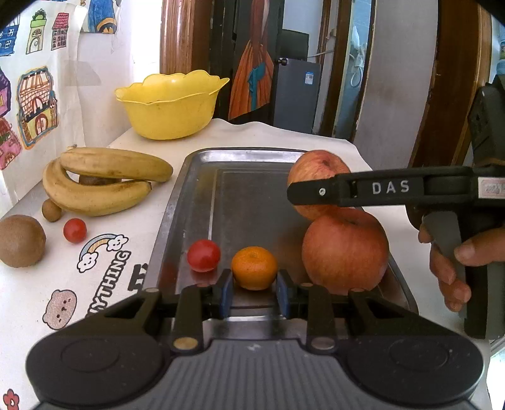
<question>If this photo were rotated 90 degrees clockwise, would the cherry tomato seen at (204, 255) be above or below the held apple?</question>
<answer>Above</answer>
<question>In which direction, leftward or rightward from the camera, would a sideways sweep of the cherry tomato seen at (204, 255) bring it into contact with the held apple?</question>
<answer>Rightward</answer>
